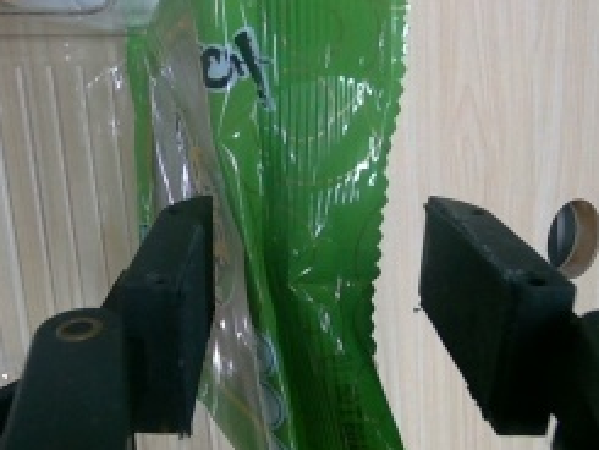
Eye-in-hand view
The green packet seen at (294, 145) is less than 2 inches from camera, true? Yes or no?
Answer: No.
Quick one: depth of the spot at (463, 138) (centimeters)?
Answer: Approx. 28.2 centimeters.
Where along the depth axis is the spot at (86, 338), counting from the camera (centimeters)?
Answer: Approx. 6.2 centimeters.
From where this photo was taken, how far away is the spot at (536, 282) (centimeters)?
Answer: Approx. 7.6 centimeters.
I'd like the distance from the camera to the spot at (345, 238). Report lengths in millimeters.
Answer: Approx. 85 millimeters.
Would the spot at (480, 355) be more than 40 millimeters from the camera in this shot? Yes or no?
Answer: Yes.
